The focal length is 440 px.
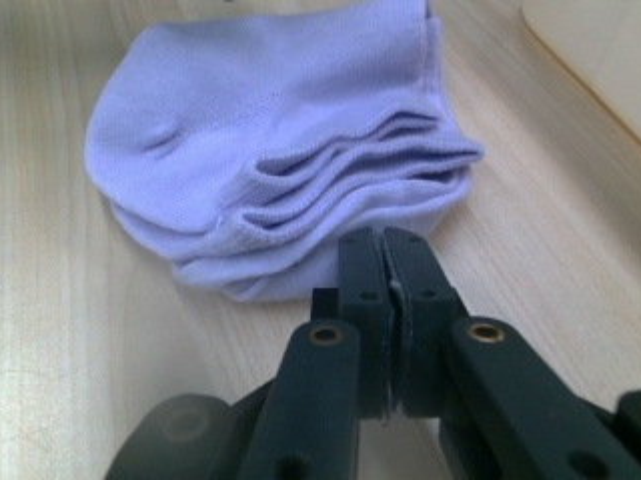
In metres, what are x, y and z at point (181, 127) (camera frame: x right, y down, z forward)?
(-0.038, -0.031, 0.120)

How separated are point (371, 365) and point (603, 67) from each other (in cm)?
11.9

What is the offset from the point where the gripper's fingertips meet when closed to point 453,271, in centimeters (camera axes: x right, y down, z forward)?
(2.1, 0.2, 0.2)

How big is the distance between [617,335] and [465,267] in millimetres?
39

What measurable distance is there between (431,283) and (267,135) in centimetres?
6.7

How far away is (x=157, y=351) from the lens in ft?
0.368

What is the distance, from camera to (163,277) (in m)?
0.122

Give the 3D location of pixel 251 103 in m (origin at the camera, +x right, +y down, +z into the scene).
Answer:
(-0.019, -0.038, 0.122)

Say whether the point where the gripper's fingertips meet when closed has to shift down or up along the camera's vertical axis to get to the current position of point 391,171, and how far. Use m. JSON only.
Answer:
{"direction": "up", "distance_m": 0.023}

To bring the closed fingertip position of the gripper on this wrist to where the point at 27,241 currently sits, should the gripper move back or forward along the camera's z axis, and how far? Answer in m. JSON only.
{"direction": "forward", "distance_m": 0.021}

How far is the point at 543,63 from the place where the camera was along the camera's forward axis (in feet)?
0.479

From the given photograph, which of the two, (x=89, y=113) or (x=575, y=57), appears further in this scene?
(x=89, y=113)

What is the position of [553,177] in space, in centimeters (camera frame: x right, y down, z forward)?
(6.8, -1.8, 12.4)

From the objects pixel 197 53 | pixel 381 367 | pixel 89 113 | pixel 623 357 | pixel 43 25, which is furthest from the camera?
pixel 43 25

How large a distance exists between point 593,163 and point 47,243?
0.164m

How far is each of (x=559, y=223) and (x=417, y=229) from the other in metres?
0.047

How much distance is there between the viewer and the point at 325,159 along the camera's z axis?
102 mm

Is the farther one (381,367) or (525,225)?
(525,225)

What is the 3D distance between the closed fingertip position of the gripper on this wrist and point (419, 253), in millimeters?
32

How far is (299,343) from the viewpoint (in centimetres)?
6.4

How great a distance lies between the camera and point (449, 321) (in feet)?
0.223

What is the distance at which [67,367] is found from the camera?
0.369 feet

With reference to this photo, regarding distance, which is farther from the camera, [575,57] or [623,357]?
[575,57]

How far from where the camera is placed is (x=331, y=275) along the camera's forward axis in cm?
9.2

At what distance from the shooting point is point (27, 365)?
0.114 meters

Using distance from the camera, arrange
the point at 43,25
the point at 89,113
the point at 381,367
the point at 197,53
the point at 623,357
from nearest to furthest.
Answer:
the point at 381,367, the point at 623,357, the point at 197,53, the point at 89,113, the point at 43,25
